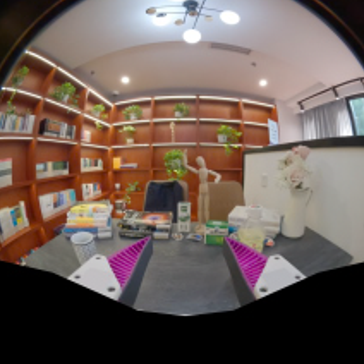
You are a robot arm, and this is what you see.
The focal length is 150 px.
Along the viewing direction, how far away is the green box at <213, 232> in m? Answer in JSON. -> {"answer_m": 0.51}
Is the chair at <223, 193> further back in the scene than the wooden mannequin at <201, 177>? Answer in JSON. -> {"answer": true}
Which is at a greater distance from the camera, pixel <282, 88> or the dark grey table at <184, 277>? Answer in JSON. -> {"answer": "pixel <282, 88>"}
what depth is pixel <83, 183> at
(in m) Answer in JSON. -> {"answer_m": 2.08}
